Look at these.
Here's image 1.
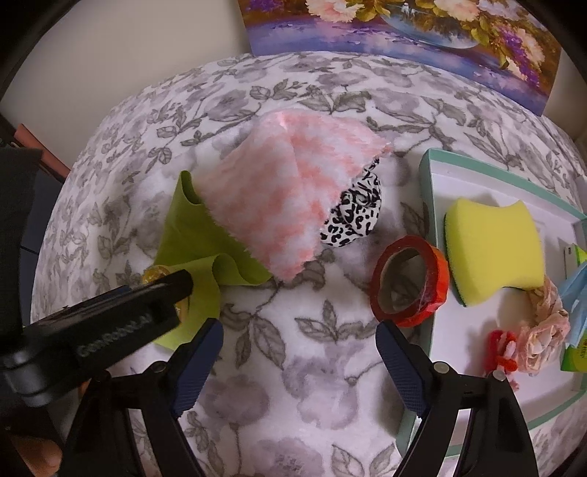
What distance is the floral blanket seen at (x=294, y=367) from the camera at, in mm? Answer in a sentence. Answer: The camera is separated from the floral blanket seen at (x=294, y=367) by 146 mm.
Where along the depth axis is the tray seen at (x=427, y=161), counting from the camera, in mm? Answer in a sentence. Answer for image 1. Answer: The distance from the camera to the tray seen at (x=427, y=161) is 139 mm.
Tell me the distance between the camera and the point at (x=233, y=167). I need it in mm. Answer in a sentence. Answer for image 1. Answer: As far as I can tell, the point at (x=233, y=167) is 136 mm from the camera.
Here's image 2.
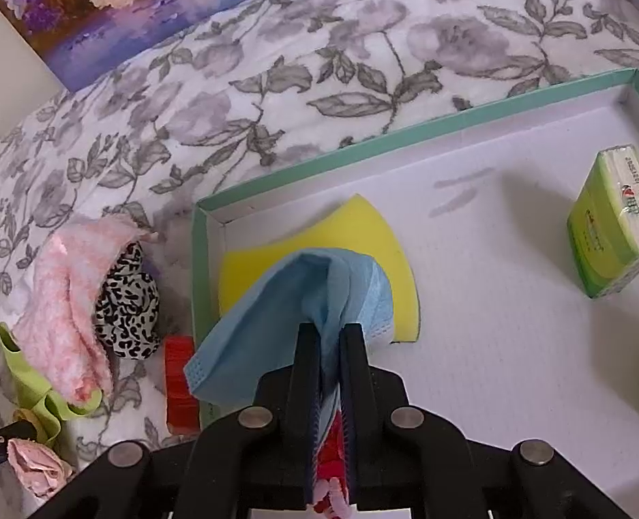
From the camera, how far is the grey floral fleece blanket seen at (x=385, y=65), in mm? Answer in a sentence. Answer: The grey floral fleece blanket seen at (x=385, y=65) lies at roughly 277 mm from the camera.
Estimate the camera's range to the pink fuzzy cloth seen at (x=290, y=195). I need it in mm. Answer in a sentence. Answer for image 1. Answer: The z-distance from the camera to the pink fuzzy cloth seen at (x=290, y=195) is 118 mm.
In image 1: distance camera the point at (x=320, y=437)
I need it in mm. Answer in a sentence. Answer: As far as I can tell, the point at (x=320, y=437) is 128 mm from the camera.
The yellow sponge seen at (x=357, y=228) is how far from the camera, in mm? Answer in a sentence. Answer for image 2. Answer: The distance between the lens and the yellow sponge seen at (x=357, y=228) is 204 mm.
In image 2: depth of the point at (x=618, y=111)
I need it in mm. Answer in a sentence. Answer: Measured from the camera, the point at (x=618, y=111) is 202 mm away.
